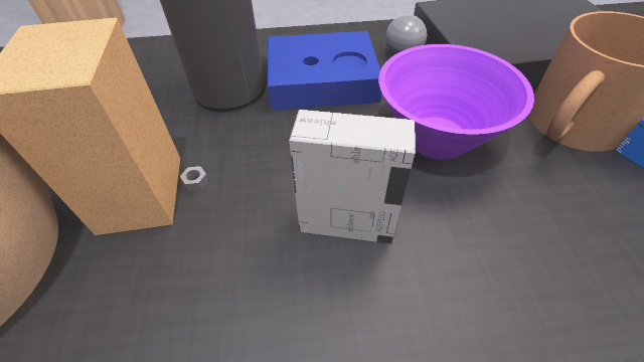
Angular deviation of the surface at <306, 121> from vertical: 90°
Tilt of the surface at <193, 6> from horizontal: 90°
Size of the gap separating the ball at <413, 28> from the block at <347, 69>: 0.02 m
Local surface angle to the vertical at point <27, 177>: 7°
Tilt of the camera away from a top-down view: 40°
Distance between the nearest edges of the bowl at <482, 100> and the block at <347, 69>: 0.02 m
